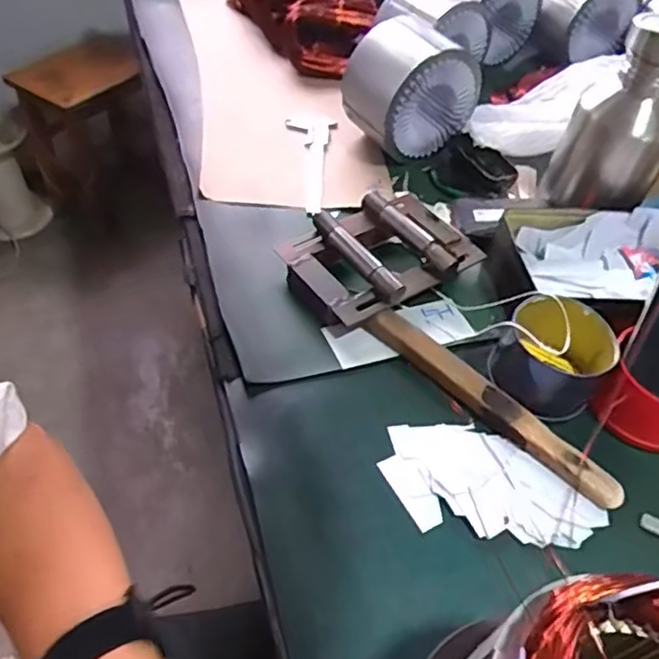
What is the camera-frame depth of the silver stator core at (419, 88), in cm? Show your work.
Edge pixels: (360, 40), (460, 131)
True span across the line of sight ≈ 18.1 cm
Span in pixels = √((460 - 360)² + (131 - 40)²) = 135 px
Focal length ≈ 620 px
Depth = focal length × true span / span in pixels = 620 × 18.1 / 135 = 83.1 cm
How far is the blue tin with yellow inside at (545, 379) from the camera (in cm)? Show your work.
Edge pixels: (589, 307), (518, 402)
True span across the line of sight ≈ 11.1 cm
Span in pixels = √((589 - 518)² + (402 - 307)²) = 119 px
Depth = focal length × true span / span in pixels = 620 × 11.1 / 119 = 57.8 cm
